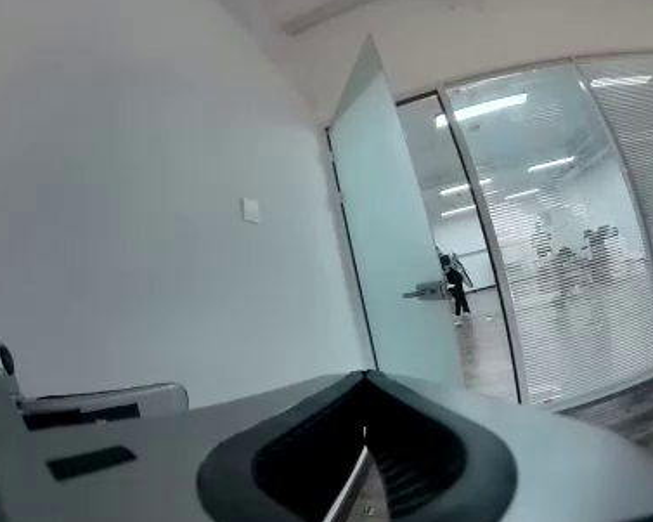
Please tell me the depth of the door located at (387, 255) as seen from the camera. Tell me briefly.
The camera is 4.2 ft from the door located at (387, 255).

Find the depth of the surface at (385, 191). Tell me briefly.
3.8 ft or so.

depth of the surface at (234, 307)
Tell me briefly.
Approximately 2.7 ft.

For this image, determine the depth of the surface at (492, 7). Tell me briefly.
Depth: 4.3 ft.

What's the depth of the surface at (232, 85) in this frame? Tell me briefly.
Approximately 3.3 ft.

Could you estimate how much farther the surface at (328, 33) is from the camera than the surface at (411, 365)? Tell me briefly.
I'd say 2.2 ft.

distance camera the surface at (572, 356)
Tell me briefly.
The depth is 3.8 ft.

